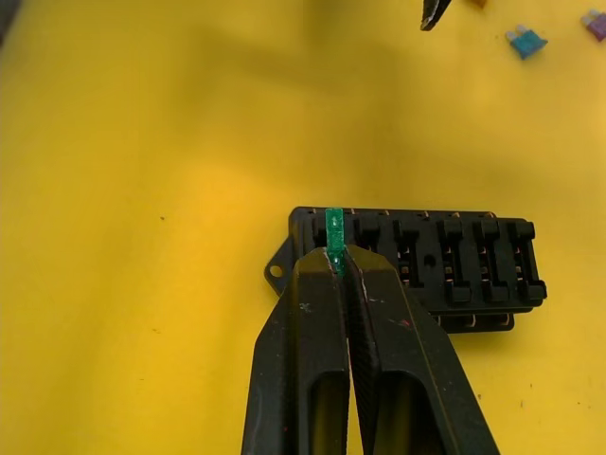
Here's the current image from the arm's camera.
Input: Depth to pixel [147, 173], please. (Unit: cm)
Output: Roughly 14.5 cm from the viewpoint.
Input: Estimate how far from the lens the green fuse located at [332, 228] is. (Unit: cm)
Output: That's 9.9 cm.
Input: If you measured straight from the blue fuse located at [526, 41] to the green fuse located at [332, 228] with a ruler, what would you get (cm)?
Output: About 18.9 cm.
Input: What is the distance between the camera and pixel [197, 220] (cm)?
Output: I'd say 14.3 cm.
Input: What's the z-distance of the blue fuse located at [526, 41] from the camera (cm)?
Output: That's 20.5 cm.
Input: What's the distance from my viewpoint to pixel [169, 373] (cm)?
Output: Approximately 12.6 cm.
Input: i need the depth for pixel [20, 367]
(Unit: cm)
Output: Depth: 12.0 cm.
Input: Are the camera and pixel [210, 119] separated by more than 30 cm?
Output: no
